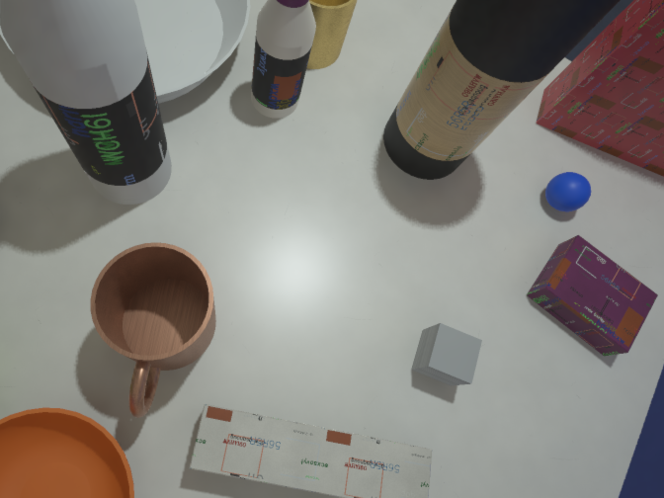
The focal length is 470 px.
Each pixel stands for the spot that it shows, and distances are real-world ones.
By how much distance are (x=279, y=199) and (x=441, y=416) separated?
24.5cm

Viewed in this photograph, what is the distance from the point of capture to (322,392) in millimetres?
408

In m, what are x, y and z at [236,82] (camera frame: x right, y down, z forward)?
(-0.100, -0.174, 0.488)

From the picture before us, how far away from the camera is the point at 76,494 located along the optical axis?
0.341 metres

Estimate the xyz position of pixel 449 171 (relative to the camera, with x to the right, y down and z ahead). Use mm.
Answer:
(117, -78, 490)

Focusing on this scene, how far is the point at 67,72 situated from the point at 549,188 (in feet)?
1.450

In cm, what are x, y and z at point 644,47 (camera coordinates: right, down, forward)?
(26.6, -17.2, 43.3)

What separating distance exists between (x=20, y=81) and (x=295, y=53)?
27.6cm

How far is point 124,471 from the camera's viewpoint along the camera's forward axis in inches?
13.09

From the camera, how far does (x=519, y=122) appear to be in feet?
1.792

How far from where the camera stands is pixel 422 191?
0.492 meters

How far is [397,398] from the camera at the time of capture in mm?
421

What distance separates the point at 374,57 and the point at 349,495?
43.5 centimetres

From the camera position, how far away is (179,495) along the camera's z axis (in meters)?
0.360

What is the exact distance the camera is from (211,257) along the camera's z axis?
1.392 feet

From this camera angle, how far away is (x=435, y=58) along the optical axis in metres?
0.382

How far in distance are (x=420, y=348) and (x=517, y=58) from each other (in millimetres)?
242
